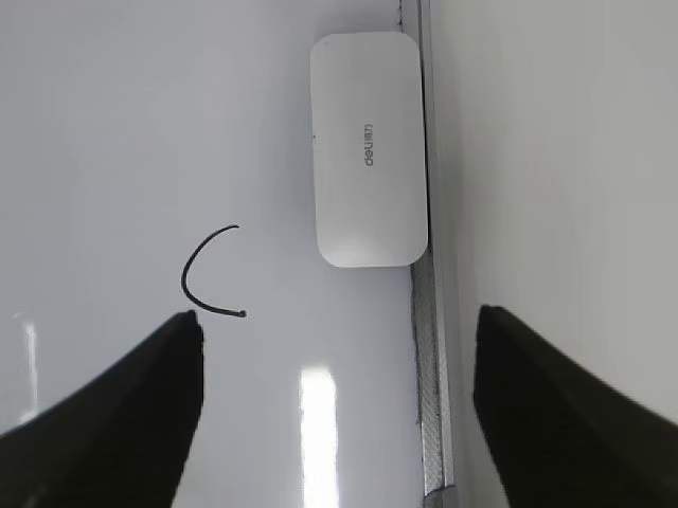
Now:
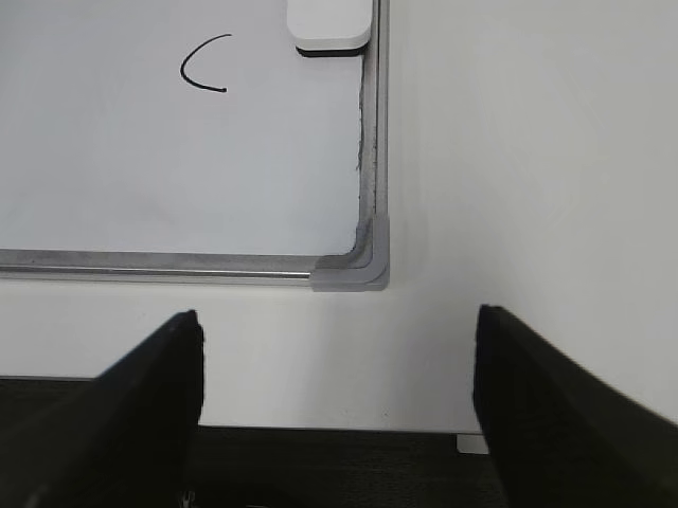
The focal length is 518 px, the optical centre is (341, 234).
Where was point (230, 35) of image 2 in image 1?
[237, 227]
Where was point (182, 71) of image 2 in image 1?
[184, 284]
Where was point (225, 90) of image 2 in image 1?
[243, 314]
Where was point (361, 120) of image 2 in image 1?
[417, 364]
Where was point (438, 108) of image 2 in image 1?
hidden
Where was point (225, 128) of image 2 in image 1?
[254, 370]
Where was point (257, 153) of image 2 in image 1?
[299, 408]
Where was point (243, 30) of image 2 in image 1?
[251, 217]
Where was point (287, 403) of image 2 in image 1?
out of view
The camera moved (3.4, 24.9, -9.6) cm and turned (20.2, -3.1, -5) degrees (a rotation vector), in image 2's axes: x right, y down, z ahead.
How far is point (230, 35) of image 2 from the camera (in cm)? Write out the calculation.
In image 1: (237, 227)
Lens distortion: small
Corrected for the turn = (237, 227) rotated by (-20.2, 3.1, 5) degrees = (254, 407)
Shift in y = 407 − 35 = 372 px
Pixels from centre = 407 − 234 = 173 px
Depth = (focal length × move down − pixels from centre × move ahead) / shift = (518 × 24.9 − 173 × (-9.6)) / 372 = (12898.2 − (-1660.8)) / 372 = 14559 / 372 = 39.1 cm
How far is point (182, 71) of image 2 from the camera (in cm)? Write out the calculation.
In image 1: (184, 284)
Lens distortion: small
Corrected for the turn = (184, 284) rotated by (-20.2, 3.1, 5) degrees = (188, 466)
Shift in y = 466 − 71 = 395 px
Pixels from centre = 466 − 234 = 232 px
Depth = (focal length × move down − pixels from centre × move ahead) / shift = (518 × 24.9 − 232 × (-9.6)) / 395 = (12898.2 − (-2227.2)) / 395 = 15125.4 / 395 = 38.3 cm
